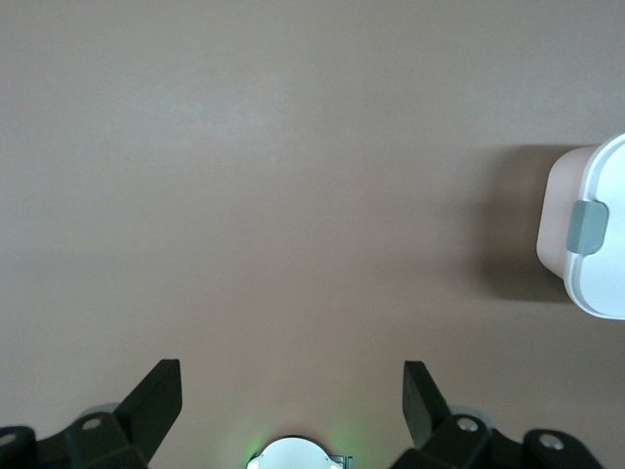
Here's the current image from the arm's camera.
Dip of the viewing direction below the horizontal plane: 78 deg
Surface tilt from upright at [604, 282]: 87 deg
